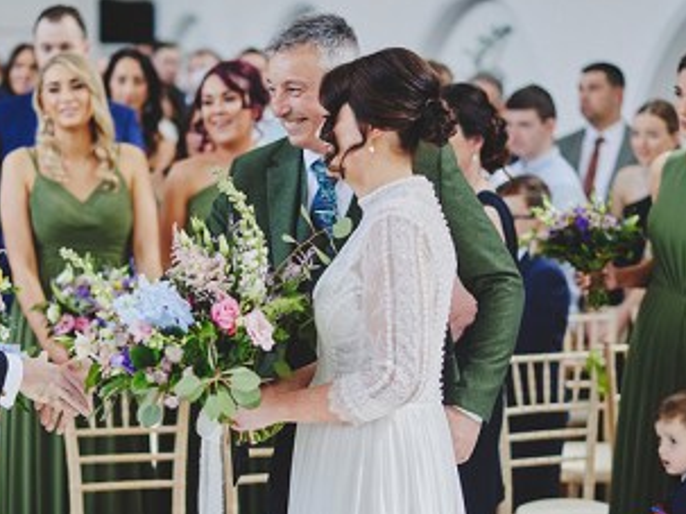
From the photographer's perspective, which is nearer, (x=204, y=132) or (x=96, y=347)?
(x=96, y=347)

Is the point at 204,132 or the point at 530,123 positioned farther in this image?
the point at 530,123

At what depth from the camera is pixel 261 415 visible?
11.1ft

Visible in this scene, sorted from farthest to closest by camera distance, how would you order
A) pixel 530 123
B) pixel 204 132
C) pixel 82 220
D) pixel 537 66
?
pixel 537 66, pixel 530 123, pixel 204 132, pixel 82 220

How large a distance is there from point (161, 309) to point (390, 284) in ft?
1.52

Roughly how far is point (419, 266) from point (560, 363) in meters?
2.44

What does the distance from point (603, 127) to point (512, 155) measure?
3.65ft

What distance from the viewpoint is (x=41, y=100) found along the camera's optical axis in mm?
5311

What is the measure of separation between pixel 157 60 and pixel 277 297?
929cm

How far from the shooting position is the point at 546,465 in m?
6.06

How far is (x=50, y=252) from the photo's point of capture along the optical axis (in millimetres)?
5374

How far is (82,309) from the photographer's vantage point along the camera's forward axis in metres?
3.88

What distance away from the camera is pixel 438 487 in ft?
11.3

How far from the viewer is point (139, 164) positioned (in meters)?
5.50

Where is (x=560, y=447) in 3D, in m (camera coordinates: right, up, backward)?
(0.82, -0.72, -6.10)

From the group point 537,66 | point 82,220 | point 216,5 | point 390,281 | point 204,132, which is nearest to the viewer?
point 390,281

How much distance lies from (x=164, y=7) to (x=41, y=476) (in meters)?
12.0

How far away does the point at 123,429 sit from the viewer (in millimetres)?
4848

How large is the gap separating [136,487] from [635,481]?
1.59m

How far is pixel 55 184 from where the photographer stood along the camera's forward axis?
5.34 m

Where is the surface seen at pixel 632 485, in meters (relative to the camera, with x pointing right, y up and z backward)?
(0.92, -0.73, -5.14)

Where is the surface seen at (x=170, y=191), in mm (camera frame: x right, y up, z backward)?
(-628, 240, -5882)

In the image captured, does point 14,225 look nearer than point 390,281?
No
